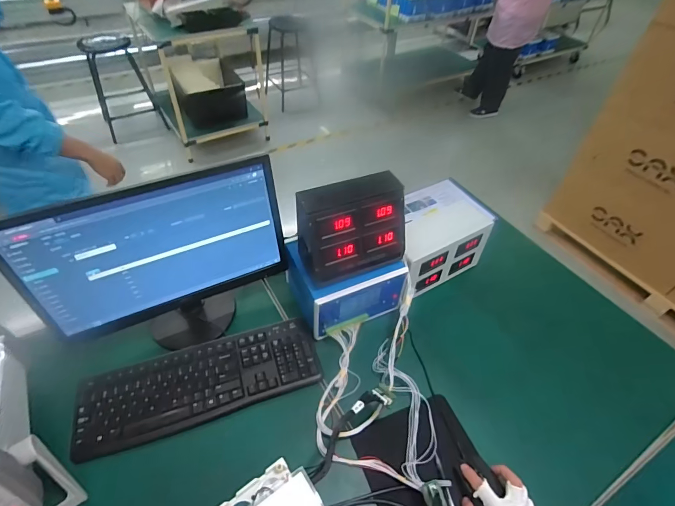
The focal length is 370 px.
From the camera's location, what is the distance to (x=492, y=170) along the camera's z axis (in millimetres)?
2278

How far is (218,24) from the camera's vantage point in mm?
2230

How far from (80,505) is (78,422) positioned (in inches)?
5.12

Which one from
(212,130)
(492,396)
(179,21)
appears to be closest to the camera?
(492,396)

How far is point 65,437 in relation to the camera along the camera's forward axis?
632 millimetres

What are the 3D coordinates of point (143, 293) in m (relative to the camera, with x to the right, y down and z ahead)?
(-0.361, 0.076, 0.691)

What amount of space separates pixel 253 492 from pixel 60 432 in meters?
0.396

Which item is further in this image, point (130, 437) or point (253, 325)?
point (253, 325)

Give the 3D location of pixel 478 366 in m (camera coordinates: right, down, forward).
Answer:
(0.311, 0.252, 0.823)

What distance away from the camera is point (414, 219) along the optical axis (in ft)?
3.439

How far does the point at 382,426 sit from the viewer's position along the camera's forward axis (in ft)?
2.233

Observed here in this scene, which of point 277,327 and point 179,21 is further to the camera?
point 179,21

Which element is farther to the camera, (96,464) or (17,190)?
(17,190)

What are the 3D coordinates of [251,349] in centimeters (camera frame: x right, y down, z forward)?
(-17.4, 19.5, 74.8)

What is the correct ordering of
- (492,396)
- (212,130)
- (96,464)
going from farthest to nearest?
(212,130) → (492,396) → (96,464)

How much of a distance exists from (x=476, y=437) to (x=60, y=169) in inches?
54.53

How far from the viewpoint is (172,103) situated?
2.191 m

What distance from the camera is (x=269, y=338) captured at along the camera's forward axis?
76.8cm

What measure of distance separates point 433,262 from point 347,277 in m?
0.219

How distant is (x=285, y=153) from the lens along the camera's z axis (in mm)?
2539

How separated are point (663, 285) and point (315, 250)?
172.4cm

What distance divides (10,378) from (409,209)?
94.8 cm

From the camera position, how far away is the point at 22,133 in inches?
37.70
